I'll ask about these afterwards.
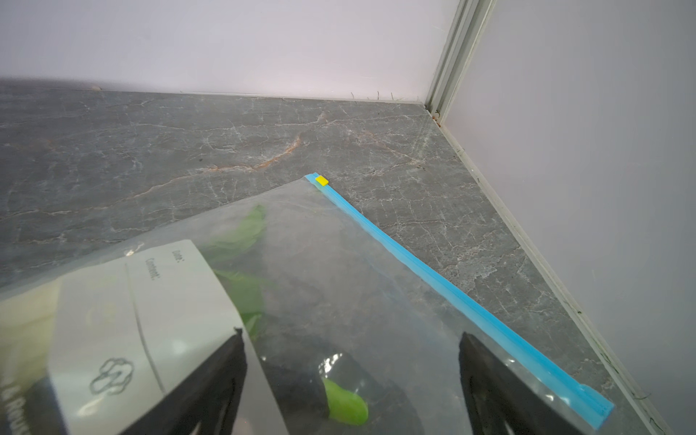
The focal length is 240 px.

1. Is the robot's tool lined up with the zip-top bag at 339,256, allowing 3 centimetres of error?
no
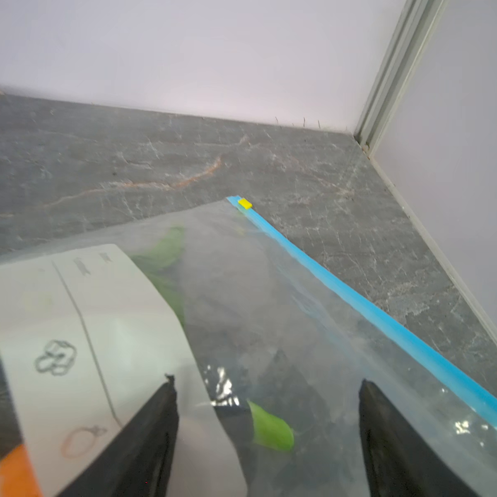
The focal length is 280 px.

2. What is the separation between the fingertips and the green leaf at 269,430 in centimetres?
Close to 8.3 centimetres.
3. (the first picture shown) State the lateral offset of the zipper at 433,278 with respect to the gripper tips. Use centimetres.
7.4 centimetres to the right, roughly.
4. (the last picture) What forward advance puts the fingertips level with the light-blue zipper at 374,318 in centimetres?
I'd say 11.1 centimetres.
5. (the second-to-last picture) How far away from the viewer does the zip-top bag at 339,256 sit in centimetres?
Close to 21.4 centimetres.
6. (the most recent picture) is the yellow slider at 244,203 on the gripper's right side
no
